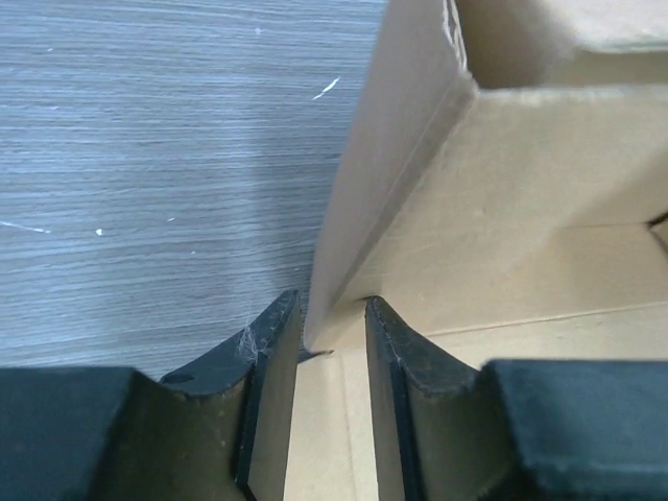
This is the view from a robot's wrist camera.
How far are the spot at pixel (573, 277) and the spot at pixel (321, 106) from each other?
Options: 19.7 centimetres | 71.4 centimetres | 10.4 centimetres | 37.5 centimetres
19.7 centimetres
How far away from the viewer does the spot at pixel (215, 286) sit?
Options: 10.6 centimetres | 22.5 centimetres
22.5 centimetres
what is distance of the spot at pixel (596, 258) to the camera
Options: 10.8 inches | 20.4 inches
10.8 inches
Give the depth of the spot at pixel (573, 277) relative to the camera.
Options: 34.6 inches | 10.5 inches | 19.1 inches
10.5 inches
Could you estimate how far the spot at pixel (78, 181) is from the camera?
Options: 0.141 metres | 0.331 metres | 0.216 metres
0.216 metres
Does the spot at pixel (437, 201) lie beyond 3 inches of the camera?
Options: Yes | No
Yes
